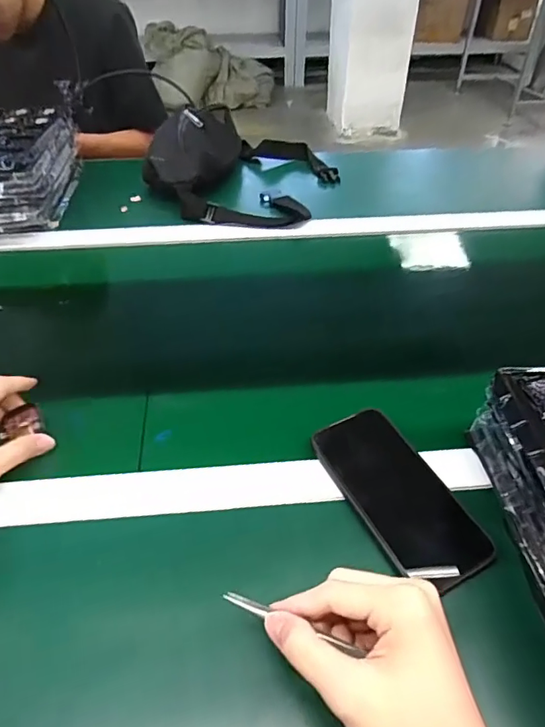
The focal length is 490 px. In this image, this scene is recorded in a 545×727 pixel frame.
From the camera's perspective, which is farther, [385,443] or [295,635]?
[385,443]

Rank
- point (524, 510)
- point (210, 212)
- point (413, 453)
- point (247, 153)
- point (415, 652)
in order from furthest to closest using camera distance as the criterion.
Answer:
point (247, 153), point (210, 212), point (413, 453), point (524, 510), point (415, 652)

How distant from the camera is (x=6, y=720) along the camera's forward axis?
1.512ft

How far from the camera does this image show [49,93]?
1.08 meters

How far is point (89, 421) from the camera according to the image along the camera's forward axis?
47.8 centimetres

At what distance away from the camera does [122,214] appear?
2.603 feet

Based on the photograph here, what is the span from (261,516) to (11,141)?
65.3 centimetres

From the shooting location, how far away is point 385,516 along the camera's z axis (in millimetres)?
393

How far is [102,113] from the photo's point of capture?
1118 mm

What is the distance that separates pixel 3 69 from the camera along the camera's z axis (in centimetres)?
106.0

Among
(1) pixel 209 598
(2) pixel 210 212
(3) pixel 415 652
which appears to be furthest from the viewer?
(2) pixel 210 212

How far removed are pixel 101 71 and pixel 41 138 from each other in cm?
41.2

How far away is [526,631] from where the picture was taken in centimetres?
36.2

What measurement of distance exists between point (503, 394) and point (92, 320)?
0.79 metres

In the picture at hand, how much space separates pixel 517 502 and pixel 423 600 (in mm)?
142

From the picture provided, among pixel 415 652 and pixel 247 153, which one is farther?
pixel 247 153

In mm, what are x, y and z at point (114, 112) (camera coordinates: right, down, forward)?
(-359, -571, 1122)

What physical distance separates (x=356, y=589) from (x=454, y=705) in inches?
2.85

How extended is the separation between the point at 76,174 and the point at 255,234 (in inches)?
15.22

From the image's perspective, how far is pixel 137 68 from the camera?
3.523ft

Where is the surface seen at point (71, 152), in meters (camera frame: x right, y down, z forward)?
(-0.353, -0.371, 0.868)

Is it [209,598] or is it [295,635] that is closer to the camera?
[295,635]

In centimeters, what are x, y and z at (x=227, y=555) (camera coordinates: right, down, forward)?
(-5.4, 23.4, 60.1)
